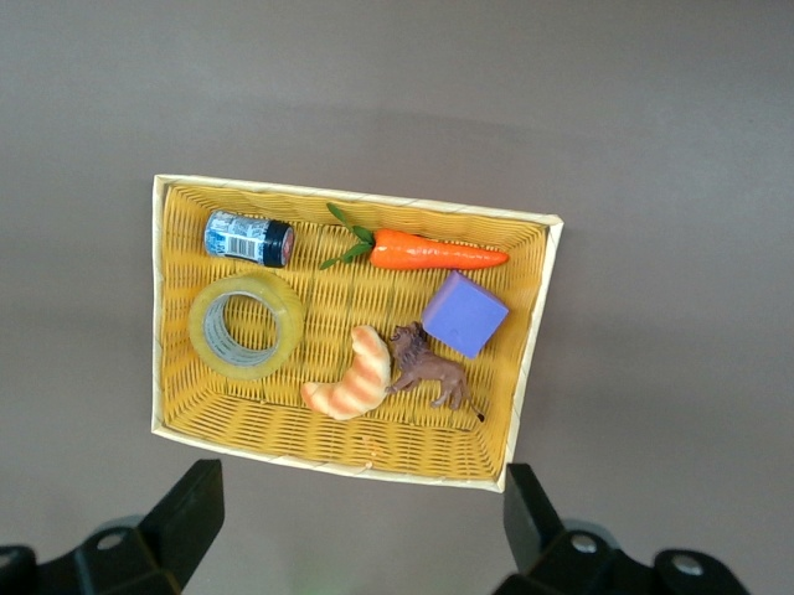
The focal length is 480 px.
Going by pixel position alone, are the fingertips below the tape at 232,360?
Yes.
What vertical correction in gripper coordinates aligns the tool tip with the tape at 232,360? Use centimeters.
You'd move 4.7 centimeters down.
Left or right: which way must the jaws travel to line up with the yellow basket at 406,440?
right
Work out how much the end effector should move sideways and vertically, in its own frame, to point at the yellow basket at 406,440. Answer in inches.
Shift 0.8 inches right and 5.6 inches down.
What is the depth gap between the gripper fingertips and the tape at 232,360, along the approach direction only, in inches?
Close to 14.0 inches.
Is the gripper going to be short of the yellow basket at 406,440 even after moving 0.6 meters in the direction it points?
no
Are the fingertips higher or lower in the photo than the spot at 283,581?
The fingertips are higher in the photo.
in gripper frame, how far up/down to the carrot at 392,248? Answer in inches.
It's 2.9 inches up in the gripper's frame.
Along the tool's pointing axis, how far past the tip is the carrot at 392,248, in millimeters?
330 millimeters ahead.
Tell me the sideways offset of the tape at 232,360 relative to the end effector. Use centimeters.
About 16.8 centimeters left.
